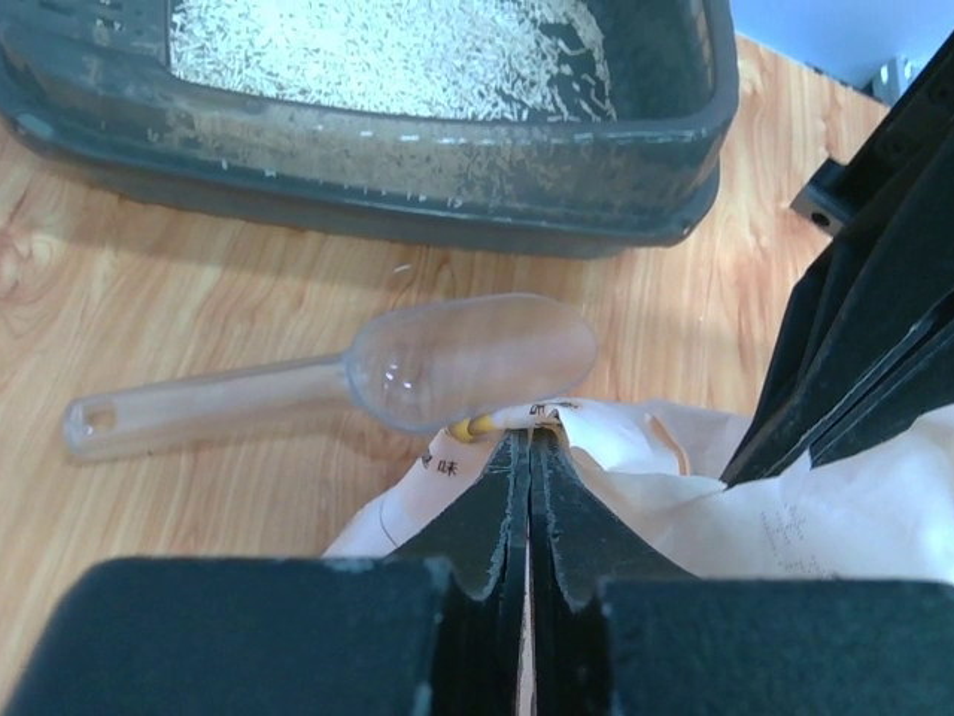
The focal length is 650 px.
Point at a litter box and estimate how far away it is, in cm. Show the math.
Position in the image: (573, 172)
Edges: (12, 128), (726, 128)
Size in the image = 726 - 12 = 714 px
True size ≈ 29.7 cm
Distance = focal length · true size / size in the image = 650 · 29.7 / 714 = 27.0 cm
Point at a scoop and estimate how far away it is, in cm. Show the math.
Position in the image: (446, 361)
Edges: (97, 459), (586, 324)
Size in the image = √((586 - 97)² + (459 - 324)²) = 507 px
True size ≈ 24.8 cm
Distance = focal length · true size / size in the image = 650 · 24.8 / 507 = 31.8 cm
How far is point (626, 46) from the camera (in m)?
0.45
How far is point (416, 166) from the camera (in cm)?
27.8
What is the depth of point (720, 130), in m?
0.31
